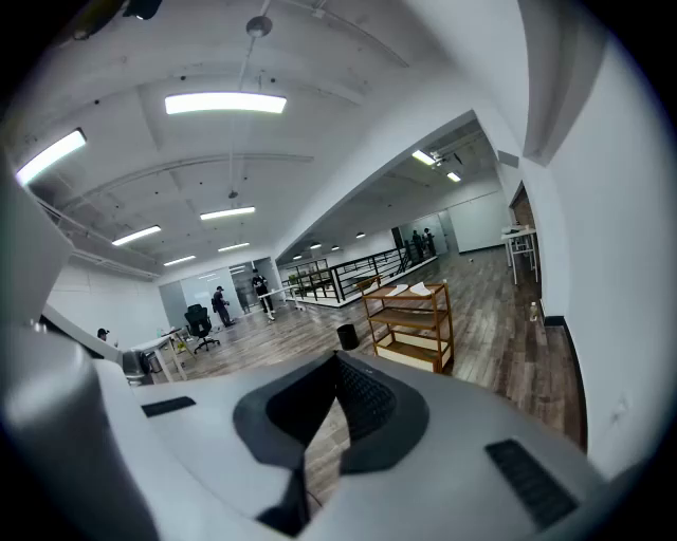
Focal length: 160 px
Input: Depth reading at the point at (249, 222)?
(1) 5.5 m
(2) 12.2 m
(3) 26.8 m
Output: 1
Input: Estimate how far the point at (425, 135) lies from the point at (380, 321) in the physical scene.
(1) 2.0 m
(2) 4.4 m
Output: 1
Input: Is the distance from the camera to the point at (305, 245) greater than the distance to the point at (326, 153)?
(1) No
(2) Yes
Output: 2
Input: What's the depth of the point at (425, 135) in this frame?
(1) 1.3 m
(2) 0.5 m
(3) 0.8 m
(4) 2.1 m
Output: 1
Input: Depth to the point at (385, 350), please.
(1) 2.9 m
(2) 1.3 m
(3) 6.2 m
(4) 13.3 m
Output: 2
